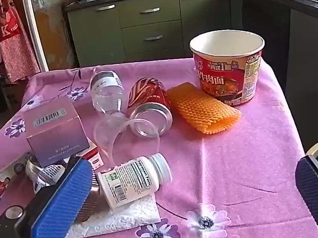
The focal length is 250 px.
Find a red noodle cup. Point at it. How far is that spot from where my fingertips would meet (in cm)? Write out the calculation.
Where the fingertips would meet: at (192, 160), depth ≈ 12.9 cm
Red noodle cup: at (227, 66), depth ≈ 39.2 cm
Forward = object depth − fingertip depth = 39.2 − 12.9 = 26.3 cm
Right of the fingertips ≈ 5.8 cm
Down from the fingertips ≈ -7.7 cm
Distance = √(forward² + right² + down²) = √(26.3² + 5.8² + (-7.7)²) = 28.0 cm
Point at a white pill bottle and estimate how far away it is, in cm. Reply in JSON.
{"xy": [134, 181], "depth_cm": 26.0}
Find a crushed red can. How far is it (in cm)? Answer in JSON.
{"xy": [150, 100], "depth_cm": 36.8}
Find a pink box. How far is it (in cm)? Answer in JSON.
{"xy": [53, 132], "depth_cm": 27.6}
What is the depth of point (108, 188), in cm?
24.6
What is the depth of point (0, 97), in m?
1.84
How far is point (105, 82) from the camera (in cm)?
44.8
